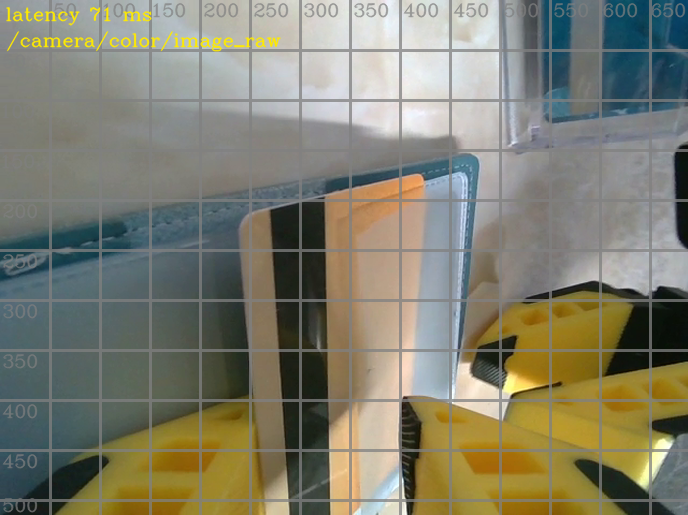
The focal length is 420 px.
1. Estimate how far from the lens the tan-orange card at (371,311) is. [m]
0.097 m, roughly.
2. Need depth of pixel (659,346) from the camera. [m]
About 0.167 m.
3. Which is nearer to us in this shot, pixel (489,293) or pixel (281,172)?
Pixel (281,172) is closest.
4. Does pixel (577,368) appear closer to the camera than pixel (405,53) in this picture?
no
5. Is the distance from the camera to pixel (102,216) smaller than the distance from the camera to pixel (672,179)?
yes
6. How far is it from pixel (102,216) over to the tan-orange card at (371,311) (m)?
Somewhere around 0.058 m.
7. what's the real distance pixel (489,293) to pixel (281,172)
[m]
0.112 m or so.
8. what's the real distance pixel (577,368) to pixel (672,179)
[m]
Somewhere around 0.274 m.
